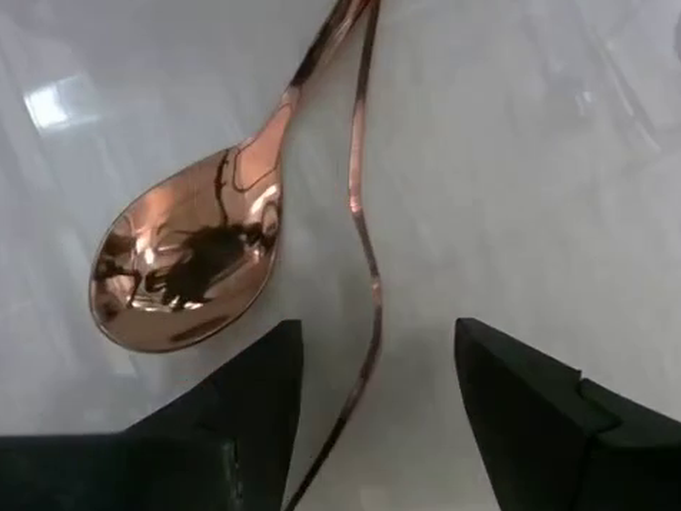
To reach the spoon at (186, 269), how far do I go left or right, up or down, forward or back? Answer: About 1.7 inches to the left, 0.8 inches up and 0.2 inches back.
